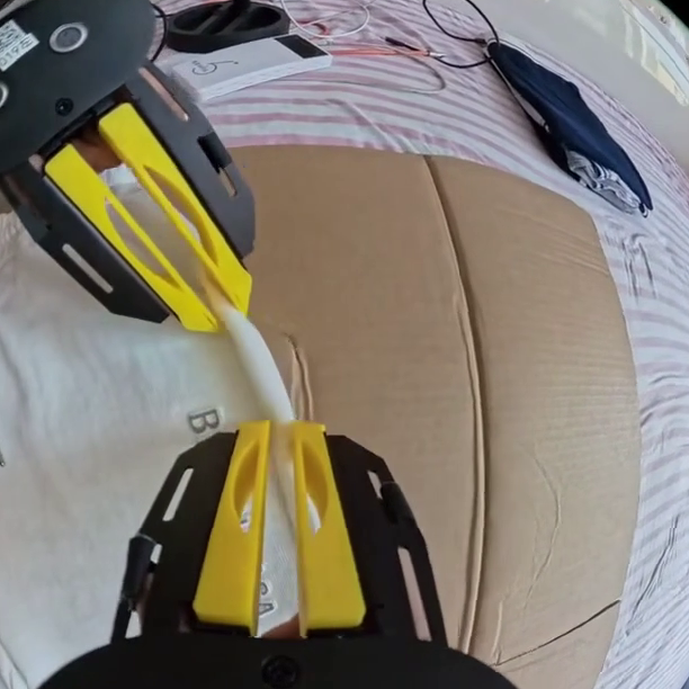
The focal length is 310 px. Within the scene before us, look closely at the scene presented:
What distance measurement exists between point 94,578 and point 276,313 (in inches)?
11.05

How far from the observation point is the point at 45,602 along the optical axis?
0.127 meters

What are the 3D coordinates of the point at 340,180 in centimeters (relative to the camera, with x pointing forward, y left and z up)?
(32.8, -0.2, 17.7)

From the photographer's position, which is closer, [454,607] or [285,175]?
[454,607]

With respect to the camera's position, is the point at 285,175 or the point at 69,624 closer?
the point at 69,624

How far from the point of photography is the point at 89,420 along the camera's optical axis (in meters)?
0.193

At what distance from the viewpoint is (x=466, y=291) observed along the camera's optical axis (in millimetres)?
319

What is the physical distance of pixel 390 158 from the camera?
362 millimetres

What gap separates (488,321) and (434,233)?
106mm

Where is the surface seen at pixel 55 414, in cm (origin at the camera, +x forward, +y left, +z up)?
(18.6, 23.9, -4.4)

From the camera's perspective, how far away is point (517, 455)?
278mm

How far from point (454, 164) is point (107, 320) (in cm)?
43.5

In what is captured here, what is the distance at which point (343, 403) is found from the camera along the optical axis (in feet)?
0.823

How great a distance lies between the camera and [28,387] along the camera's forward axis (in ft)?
0.601

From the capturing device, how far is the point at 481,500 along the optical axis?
25.6 centimetres

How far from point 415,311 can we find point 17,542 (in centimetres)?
43.7

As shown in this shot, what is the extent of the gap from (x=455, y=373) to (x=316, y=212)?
0.200 meters

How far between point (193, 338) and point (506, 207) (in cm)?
40.5

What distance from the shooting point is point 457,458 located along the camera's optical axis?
0.262 metres

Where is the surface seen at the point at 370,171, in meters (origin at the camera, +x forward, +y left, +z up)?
(0.345, -0.036, 0.198)
